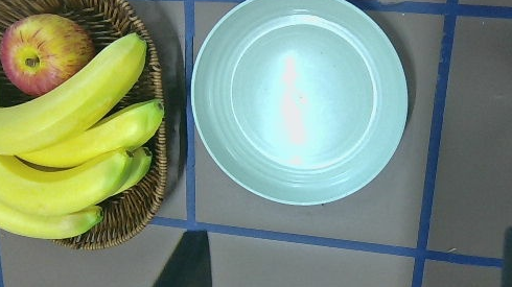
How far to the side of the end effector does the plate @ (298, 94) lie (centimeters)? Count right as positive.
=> -3.8
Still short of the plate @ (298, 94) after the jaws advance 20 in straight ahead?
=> No.
